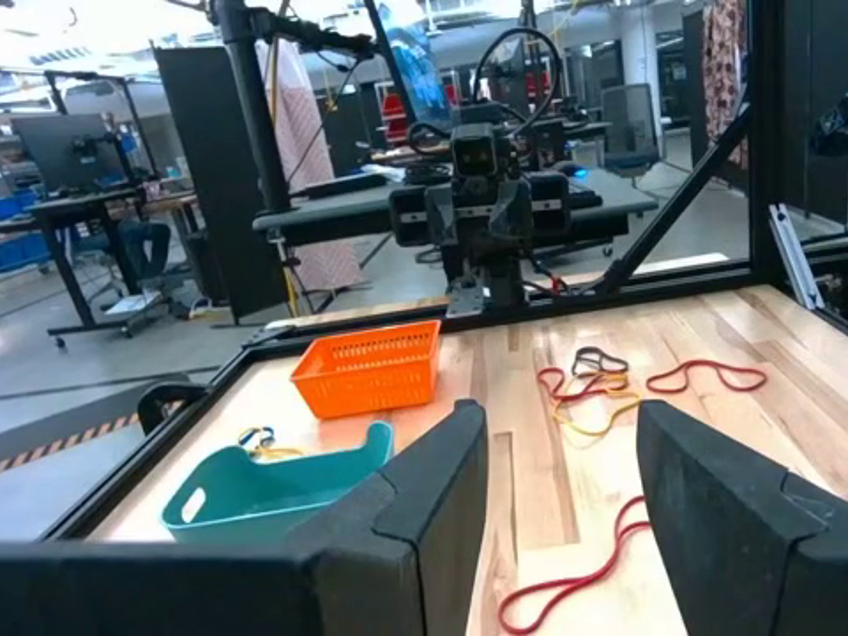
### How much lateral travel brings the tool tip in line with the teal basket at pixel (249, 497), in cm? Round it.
Left by 22 centimetres

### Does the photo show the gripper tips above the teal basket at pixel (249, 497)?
Yes

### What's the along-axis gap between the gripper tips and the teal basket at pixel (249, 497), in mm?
290 millimetres

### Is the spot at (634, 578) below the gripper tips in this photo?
Yes

